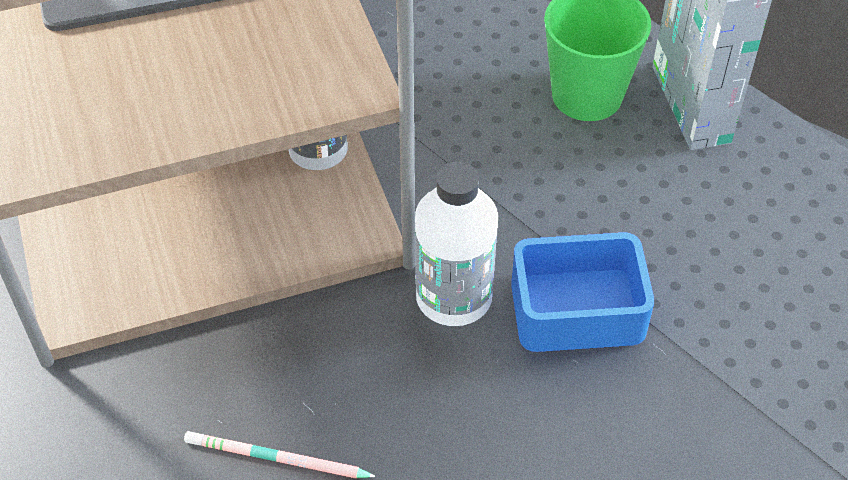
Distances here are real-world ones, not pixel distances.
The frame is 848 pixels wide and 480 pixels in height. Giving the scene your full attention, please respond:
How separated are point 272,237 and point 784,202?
426mm

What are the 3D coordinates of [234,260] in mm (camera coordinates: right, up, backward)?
(-150, -16, -1022)

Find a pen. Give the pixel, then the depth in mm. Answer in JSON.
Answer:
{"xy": [275, 455], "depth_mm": 924}

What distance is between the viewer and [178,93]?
89.8 centimetres

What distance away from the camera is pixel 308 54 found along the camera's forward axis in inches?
36.27

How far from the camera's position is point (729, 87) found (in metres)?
1.05

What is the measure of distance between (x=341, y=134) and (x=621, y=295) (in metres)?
0.27

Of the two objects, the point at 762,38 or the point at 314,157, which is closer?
the point at 314,157

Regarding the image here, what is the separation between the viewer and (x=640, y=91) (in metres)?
1.15

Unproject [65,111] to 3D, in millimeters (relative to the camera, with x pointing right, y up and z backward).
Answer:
(-247, 89, -887)

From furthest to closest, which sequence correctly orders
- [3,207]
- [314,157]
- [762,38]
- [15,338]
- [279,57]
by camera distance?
[762,38], [314,157], [15,338], [279,57], [3,207]

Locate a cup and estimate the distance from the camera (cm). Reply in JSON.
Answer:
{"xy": [598, 35], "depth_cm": 113.6}

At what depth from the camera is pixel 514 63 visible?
1174mm

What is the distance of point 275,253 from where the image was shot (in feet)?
3.37

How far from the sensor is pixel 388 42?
1.19 m

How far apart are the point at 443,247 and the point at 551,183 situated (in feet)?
0.64

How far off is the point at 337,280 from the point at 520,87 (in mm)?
266

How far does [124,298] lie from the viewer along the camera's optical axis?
3.279 feet

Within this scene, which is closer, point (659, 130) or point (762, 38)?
point (659, 130)
